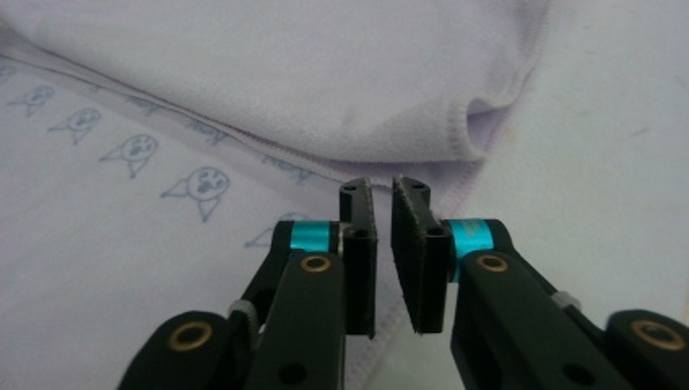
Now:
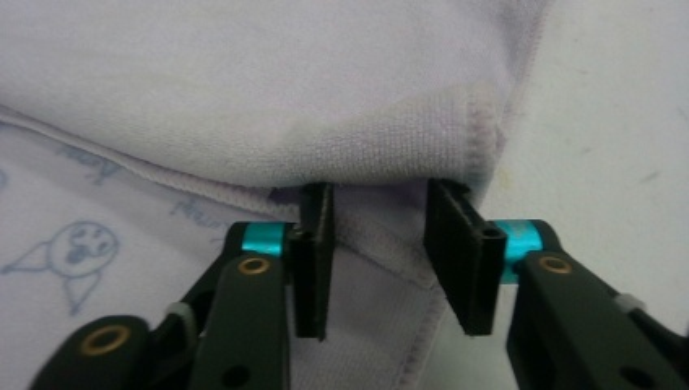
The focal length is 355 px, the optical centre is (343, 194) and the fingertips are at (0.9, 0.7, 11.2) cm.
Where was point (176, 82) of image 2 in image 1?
[265, 75]
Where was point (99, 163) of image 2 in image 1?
[214, 132]
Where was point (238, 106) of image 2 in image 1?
[306, 88]
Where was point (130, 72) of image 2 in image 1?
[233, 68]
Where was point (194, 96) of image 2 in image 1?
[278, 84]
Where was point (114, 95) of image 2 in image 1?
[227, 86]
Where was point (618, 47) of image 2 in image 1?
[626, 31]
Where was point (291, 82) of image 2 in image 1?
[347, 72]
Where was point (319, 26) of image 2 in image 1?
[365, 31]
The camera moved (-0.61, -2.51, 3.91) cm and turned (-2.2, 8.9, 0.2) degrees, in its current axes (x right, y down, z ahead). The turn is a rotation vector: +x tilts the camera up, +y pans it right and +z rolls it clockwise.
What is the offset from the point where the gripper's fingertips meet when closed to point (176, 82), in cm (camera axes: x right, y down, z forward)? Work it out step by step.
Match in image 1: (265, 75)
Lens distortion: small
Without the rotation = (265, 75) rotated by (2.2, -8.9, -0.2) degrees = (203, 54)
Shift in y = 54 - 82 = -28 px
Pixels from centre = 54 - 194 = -140 px
Depth = (focal length * move down - pixels from centre * move ahead) / shift = (355 * (-2.51) - (-140) * 3.91) / (-28) = (-891.05 - (-547.4)) / (-28) = -343.65 / (-28) = 12.3 cm
Right of the camera = (x - centre x) * depth / focal length = (176 - 343) * 12.3 / 355 = -5.8 cm
Down from the camera = (y - centre y) * depth / focal length = (82 - 194) * 12.3 / 355 = -3.9 cm
Offset = (right, down, depth) - fingertips = (-5.8, -3.9, 12.3) - (0.9, 0.7, 11.2) = (-6.7, -4.6, 1.1) cm
Between the fingers? no
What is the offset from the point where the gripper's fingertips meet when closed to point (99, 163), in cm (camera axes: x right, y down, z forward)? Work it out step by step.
Match in image 1: (214, 132)
Lens distortion: small
Without the rotation = (214, 132) rotated by (2.2, -8.9, -0.2) degrees = (146, 113)
Shift in y = 113 - 163 = -50 px
Pixels from centre = 113 - 194 = -81 px
Depth = (focal length * move down - pixels from centre * move ahead) / shift = (355 * (-2.51) - (-81) * 3.91) / (-50) = (-891.05 - (-316.71)) / (-50) = -574.34 / (-50) = 11.5 cm
Right of the camera = (x - centre x) * depth / focal length = (99 - 343) * 11.5 / 355 = -7.9 cm
Down from the camera = (y - centre y) * depth / focal length = (163 - 194) * 11.5 / 355 = -1.0 cm
Offset = (right, down, depth) - fingertips = (-7.9, -1.0, 11.5) - (0.9, 0.7, 11.2) = (-8.8, -1.7, 0.3) cm
Between the fingers? no
